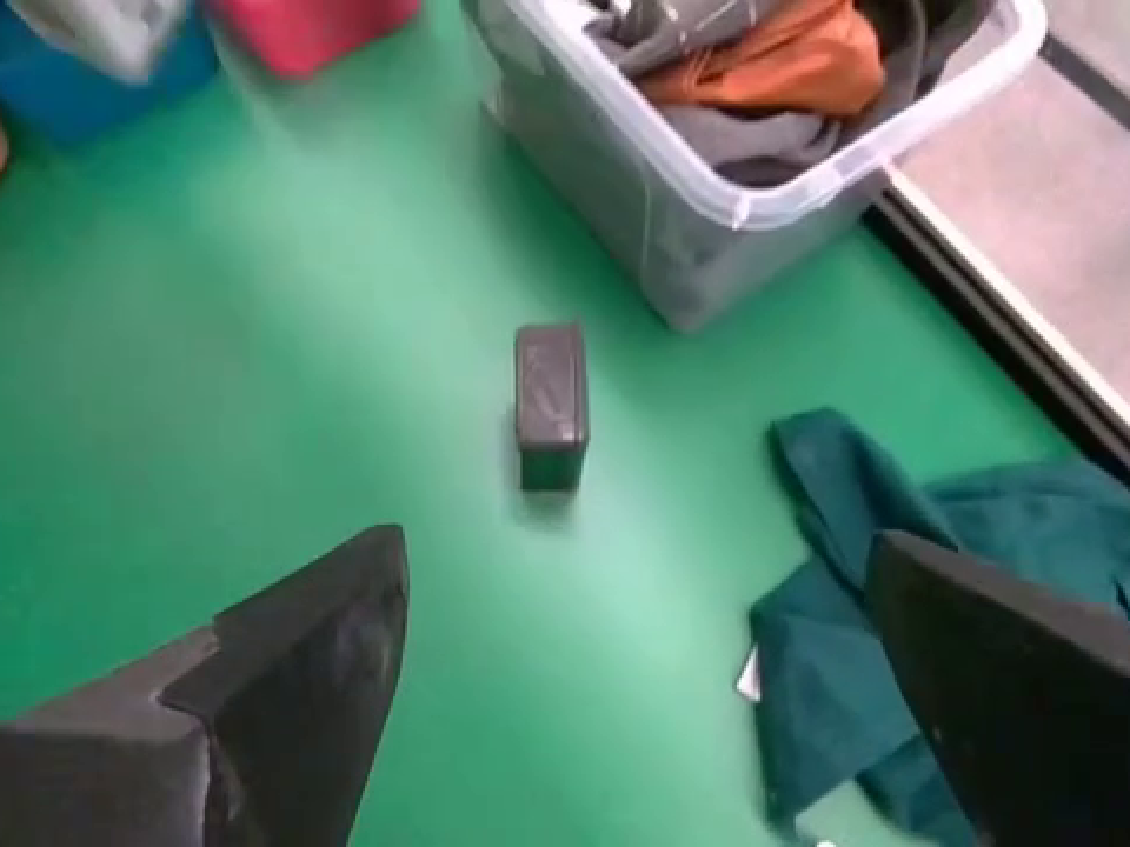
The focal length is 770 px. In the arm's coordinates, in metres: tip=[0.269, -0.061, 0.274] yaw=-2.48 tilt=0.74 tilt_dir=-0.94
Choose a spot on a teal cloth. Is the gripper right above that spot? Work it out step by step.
Teal cloth: at (1046, 518)
Going straight down, the gripper lands at: (578, 683)
Gap right in the picture: about 0.227 m
Gap up in the picture: about 0.073 m
Picture right, in the arm's axes = (cos(yaw), sin(yaw)) = (cos(-2.48), sin(-2.48)) = (-0.789, -0.614)
Picture up, in the arm's axes = (-sin(yaw), cos(yaw)) = (0.614, -0.789)
Move = gap right * picture right + gap up * picture up = 0.227 * (-0.789, -0.614) + 0.073 * (0.614, -0.789) = (-0.134, -0.197) m
New position = tip + move = (0.269, -0.061) + (-0.134, -0.197) = (0.135, -0.258) m
Length of the move = sqrt((-0.134)^2 + (-0.197)^2) = 0.238 m
Lined up (within 0.02 m)? 0.238 >= 0.02, so no
